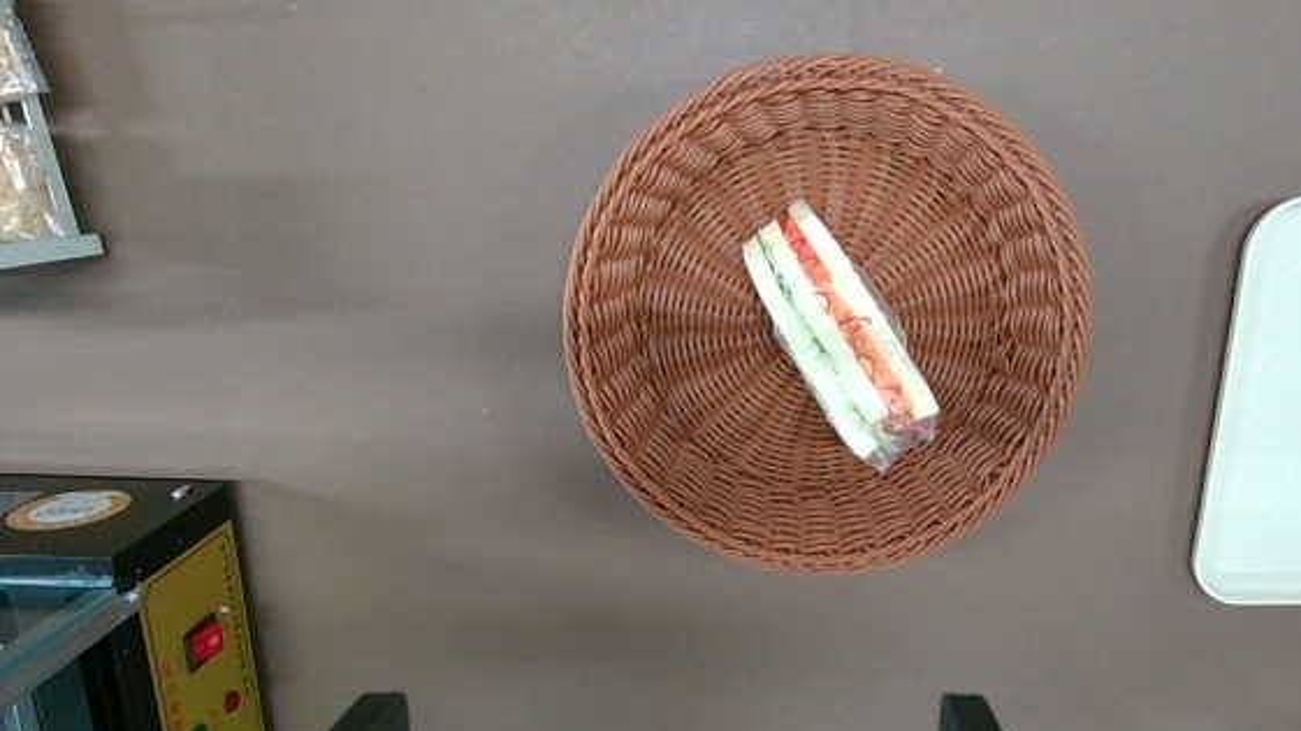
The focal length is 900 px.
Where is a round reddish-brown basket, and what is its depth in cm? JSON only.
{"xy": [648, 363], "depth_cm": 55.2}
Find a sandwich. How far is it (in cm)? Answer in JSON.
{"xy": [840, 335], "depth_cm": 46.1}
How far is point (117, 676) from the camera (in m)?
0.48
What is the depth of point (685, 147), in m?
0.48
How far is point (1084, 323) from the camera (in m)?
0.49
